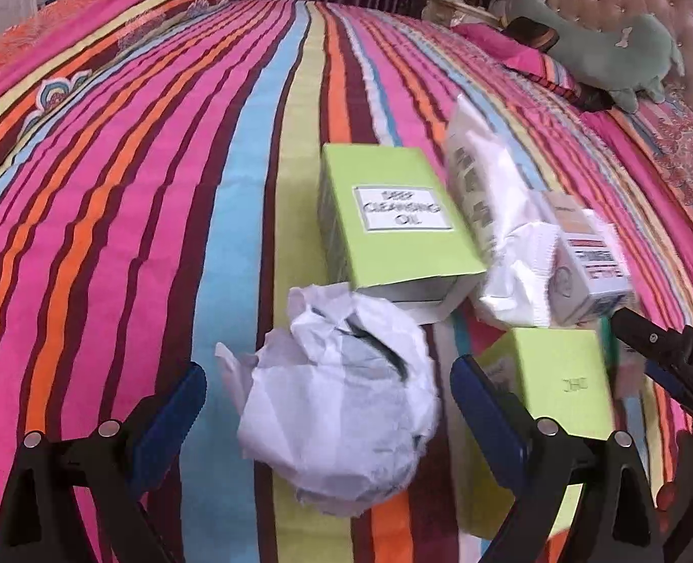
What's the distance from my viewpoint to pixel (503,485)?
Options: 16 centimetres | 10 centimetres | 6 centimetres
6 centimetres
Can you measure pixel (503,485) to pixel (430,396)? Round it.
4 centimetres
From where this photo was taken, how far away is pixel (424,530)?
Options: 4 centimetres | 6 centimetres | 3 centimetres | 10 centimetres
10 centimetres
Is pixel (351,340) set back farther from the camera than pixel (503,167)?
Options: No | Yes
No
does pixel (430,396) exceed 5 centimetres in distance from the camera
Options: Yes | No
Yes
